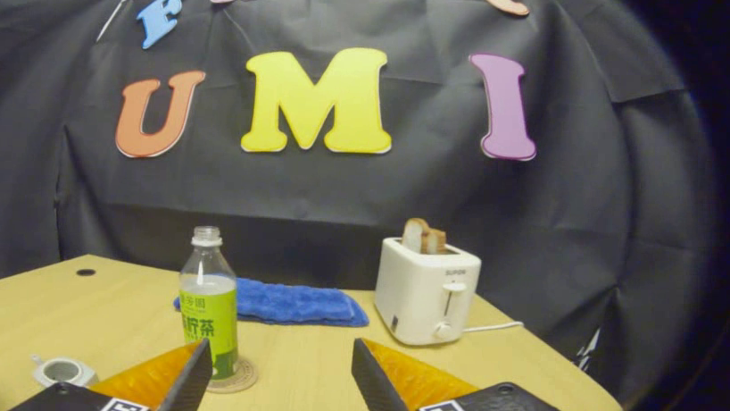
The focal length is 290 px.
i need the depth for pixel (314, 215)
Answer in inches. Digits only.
25.4
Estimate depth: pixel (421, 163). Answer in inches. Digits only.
24.9
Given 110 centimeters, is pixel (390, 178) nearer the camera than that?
yes
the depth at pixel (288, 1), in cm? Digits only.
66.3
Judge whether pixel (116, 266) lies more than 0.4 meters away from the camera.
yes
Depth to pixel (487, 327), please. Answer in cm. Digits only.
47.9
